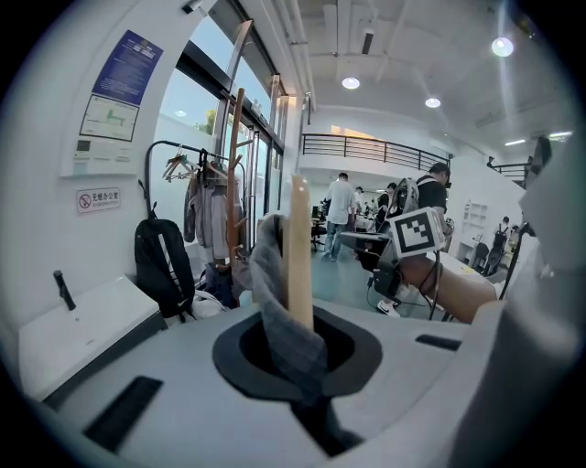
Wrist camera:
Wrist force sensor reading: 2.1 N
Find the depth of the point at (274,119). -> approx. 269cm
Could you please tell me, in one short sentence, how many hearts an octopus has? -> An octopus has three hearts.
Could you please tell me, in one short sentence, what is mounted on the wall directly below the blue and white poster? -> A small no-smoking sign is on the wall below the poster.
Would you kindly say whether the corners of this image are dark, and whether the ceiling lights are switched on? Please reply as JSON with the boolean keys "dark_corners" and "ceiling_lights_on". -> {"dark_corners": true, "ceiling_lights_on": true}
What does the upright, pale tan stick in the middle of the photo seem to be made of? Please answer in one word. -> Wood
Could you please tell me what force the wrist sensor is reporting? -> It reports 2.1 N.
